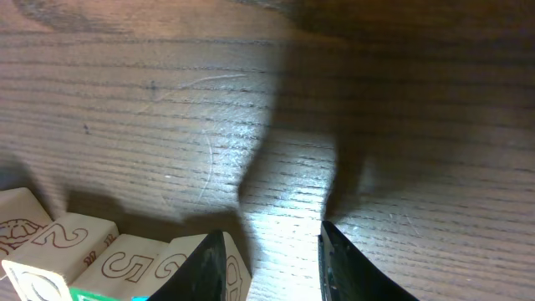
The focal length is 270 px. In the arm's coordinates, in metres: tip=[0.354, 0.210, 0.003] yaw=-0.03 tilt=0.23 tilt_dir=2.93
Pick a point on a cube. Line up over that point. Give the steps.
Cube: pixel (48, 262)
Spot straight below the gripper: (272, 225)
Offset right in the image ≈ -0.084 m
Offset up in the image ≈ -0.014 m
Image right, in the arm's axes = (cos(yaw), sin(yaw)) = (cos(-0.03), sin(-0.03)) = (1.000, -0.030)
Image up, in the arm's axes = (-sin(yaw), cos(yaw)) = (0.030, 1.000)
Move = offset right × image right + offset up × image up = -0.084 × (1.000, -0.030) + (-0.014) × (0.030, 1.000) = (-0.084, -0.011) m
New position = tip + move = (0.354, 0.210) + (-0.084, -0.011) = (0.270, 0.199) m
Distance to move = √((-0.084)² + (-0.011)²) = 0.085 m
Lined up before moving (within 0.02 m)? 0.085 ≥ 0.02, so no
